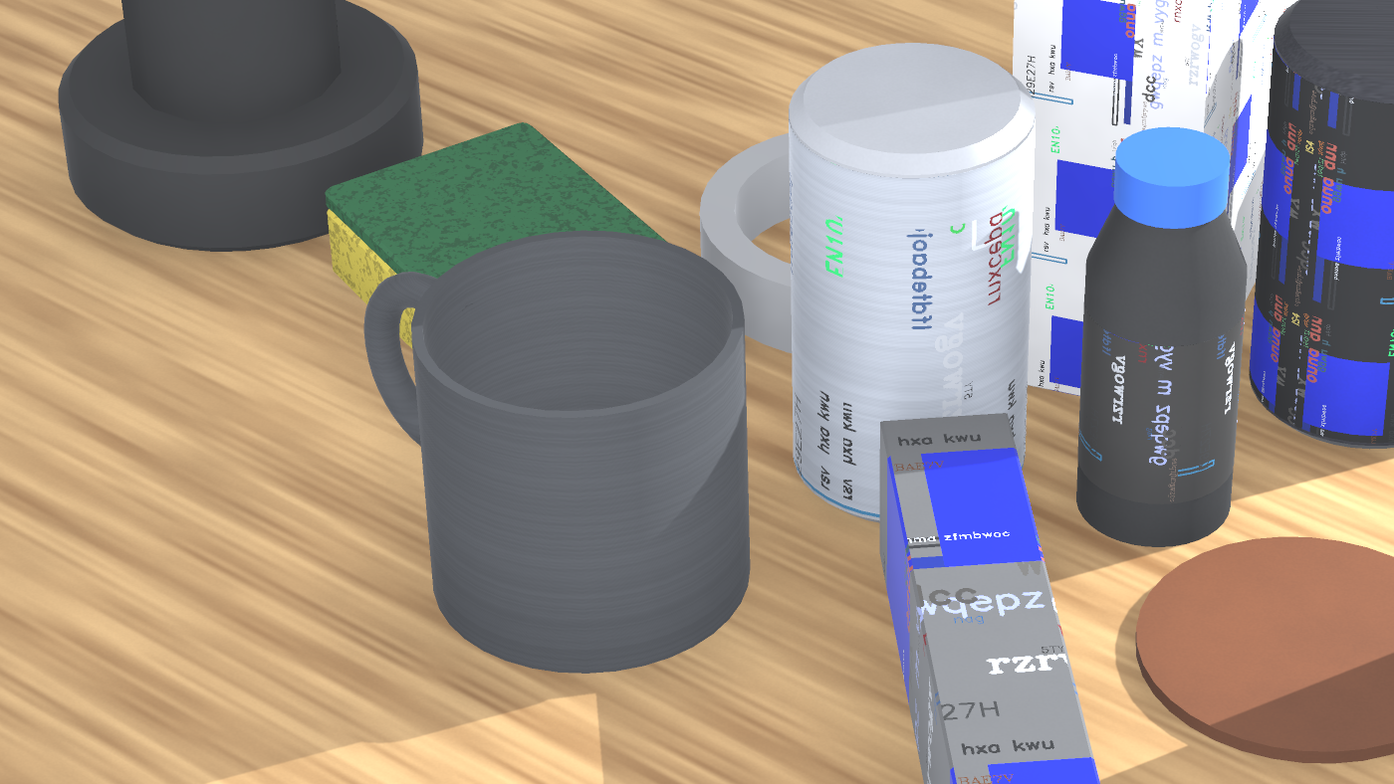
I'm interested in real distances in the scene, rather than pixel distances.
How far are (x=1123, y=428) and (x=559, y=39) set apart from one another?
1.091 ft

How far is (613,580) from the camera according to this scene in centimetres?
96.5

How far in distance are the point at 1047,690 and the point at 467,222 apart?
28.8 centimetres

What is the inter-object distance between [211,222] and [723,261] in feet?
0.54

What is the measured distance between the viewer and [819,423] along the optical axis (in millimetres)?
1021

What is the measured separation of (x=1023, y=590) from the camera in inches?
36.70

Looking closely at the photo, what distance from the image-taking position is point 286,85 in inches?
45.32

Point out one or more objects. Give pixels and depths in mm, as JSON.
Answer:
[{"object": "mug", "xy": [584, 490], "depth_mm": 947}]

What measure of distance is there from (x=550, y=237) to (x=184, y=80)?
193mm

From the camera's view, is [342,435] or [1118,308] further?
[342,435]

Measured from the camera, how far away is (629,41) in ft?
4.12

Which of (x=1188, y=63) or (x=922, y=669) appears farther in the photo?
(x=1188, y=63)

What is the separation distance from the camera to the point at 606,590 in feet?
3.17

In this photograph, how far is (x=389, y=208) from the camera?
43.96 inches

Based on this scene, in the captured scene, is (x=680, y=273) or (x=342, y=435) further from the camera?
(x=342, y=435)

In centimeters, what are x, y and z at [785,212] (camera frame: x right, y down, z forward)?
(2.8, -5.7, 116.1)

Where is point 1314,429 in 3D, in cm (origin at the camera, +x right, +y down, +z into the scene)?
(17.6, 1.1, 105.3)

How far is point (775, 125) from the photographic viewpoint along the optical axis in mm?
1209
